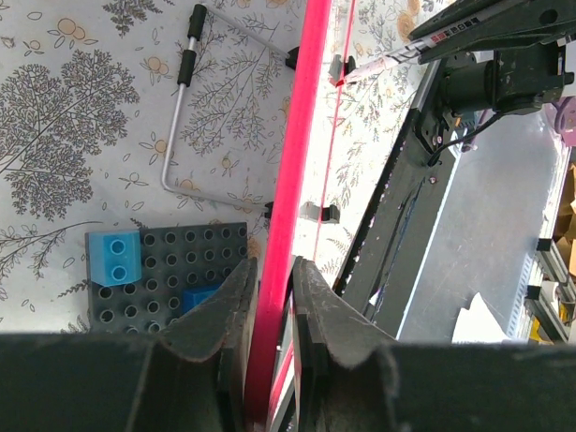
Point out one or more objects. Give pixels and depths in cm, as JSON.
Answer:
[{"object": "bent metal rod", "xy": [173, 130], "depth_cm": 30.6}]

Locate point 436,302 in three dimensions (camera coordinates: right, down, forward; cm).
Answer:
(21.2, 12.3, 57.3)

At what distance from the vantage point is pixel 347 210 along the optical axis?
0.445m

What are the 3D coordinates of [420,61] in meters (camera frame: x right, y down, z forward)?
(0.088, -0.103, 0.270)

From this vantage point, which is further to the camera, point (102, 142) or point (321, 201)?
point (321, 201)

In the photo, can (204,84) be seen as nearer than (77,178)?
No

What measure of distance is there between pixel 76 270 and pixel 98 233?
0.113 ft

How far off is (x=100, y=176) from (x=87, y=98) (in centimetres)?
5.2

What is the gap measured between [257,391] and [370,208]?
39.9 cm

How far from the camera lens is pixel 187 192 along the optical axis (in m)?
0.314

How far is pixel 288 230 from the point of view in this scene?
10.4cm

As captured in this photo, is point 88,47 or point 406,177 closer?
point 88,47

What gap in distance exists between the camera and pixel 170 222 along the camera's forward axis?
0.307 meters

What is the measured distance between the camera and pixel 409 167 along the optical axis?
52.1cm

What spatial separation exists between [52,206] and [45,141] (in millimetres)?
41

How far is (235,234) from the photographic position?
1.083 feet

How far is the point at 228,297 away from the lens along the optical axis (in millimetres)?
102

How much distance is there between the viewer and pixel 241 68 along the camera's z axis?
1.141 feet
